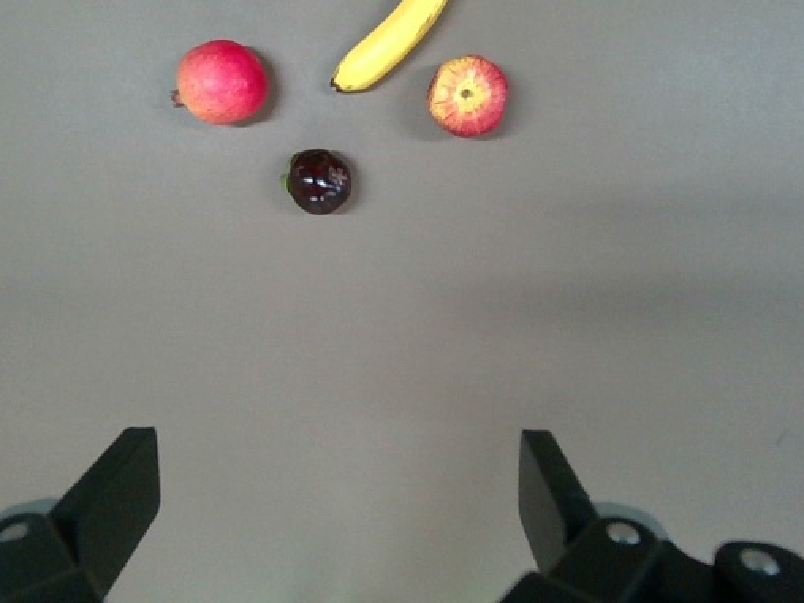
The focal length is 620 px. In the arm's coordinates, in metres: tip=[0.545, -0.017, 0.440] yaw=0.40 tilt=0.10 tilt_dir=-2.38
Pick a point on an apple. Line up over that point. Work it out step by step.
Apple: at (469, 98)
Going straight down, the gripper lands at: (407, 237)
Error right in the image ≈ 0.056 m
Error up in the image ≈ 0.127 m
Image right, in the arm's axes = (cos(yaw), sin(yaw)) = (cos(0.40), sin(0.40)) = (0.921, 0.389)
Image up, in the arm's axes = (-sin(yaw), cos(yaw)) = (-0.389, 0.921)
Move = error right × image right + error up × image up = 0.056 × (0.921, 0.389) + 0.127 × (-0.389, 0.921) = (0.002, 0.139) m
Target = tip + move = (0.545, -0.017) + (0.002, 0.139) = (0.547, 0.122) m
Length of the move = √(0.002² + 0.139²) = 0.139 m
Lined up to begin with (within 0.02 m)? 0.139 ≥ 0.02, so no
